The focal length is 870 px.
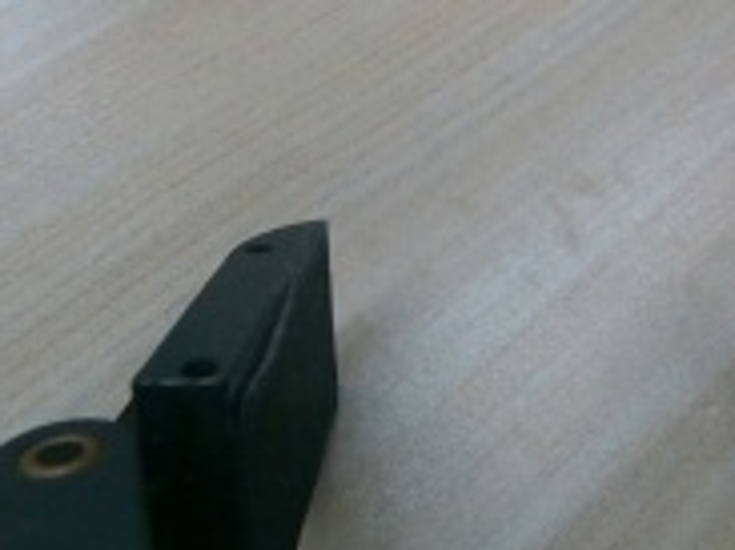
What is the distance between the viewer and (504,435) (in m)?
0.109

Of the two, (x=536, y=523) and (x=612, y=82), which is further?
(x=612, y=82)

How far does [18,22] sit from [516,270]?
0.090m

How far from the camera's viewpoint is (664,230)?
0.119 m

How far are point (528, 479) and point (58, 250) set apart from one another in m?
0.071

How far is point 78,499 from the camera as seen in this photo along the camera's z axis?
64 mm

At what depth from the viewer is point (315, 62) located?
13.8 cm

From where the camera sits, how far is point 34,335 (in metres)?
0.121

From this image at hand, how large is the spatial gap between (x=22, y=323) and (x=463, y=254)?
0.193 feet

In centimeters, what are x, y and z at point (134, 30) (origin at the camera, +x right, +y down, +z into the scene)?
(-3.7, -3.9, 14.4)

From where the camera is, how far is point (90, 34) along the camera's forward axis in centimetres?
14.4

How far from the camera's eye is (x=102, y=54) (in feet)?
0.465

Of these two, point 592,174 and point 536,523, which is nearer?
point 536,523

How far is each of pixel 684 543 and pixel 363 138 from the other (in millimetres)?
71

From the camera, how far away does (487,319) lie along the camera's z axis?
0.380 feet

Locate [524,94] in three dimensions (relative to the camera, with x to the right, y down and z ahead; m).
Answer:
(0.024, -0.028, 0.132)

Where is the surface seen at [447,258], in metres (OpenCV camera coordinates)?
(0.011, -0.002, 0.121)

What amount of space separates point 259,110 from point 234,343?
69mm

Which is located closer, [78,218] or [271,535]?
[271,535]

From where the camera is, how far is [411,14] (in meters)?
0.141

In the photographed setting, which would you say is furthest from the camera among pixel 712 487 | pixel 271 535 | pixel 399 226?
pixel 399 226

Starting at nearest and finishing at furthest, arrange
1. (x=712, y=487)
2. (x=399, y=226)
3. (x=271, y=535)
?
(x=271, y=535) < (x=712, y=487) < (x=399, y=226)

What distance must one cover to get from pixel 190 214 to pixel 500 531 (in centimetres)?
6.1
